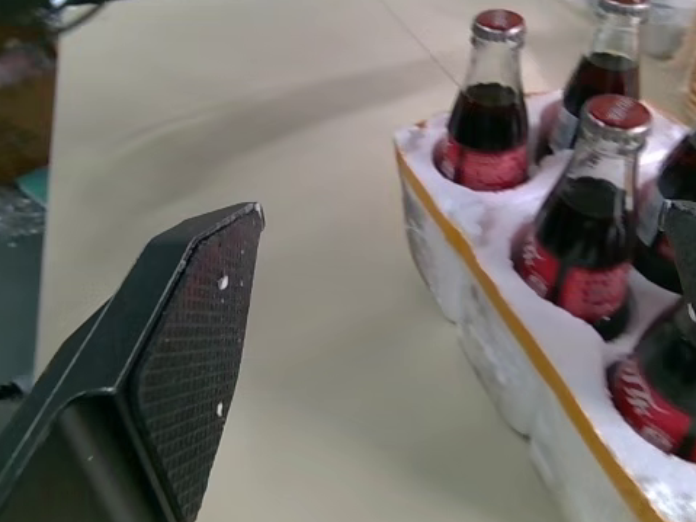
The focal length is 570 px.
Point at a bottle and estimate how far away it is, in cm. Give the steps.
Location: (573, 255)
Edge pixels: (568, 310), (591, 100)
Size in the image = √((591 − 568)² + (310 − 100)²) = 211 px
True size ≈ 9.1 cm
Depth = focal length × true size / size in the image = 570 × 9.1 / 211 = 24.6 cm
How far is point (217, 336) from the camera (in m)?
0.08
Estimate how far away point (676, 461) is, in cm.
20.0
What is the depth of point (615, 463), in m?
0.20
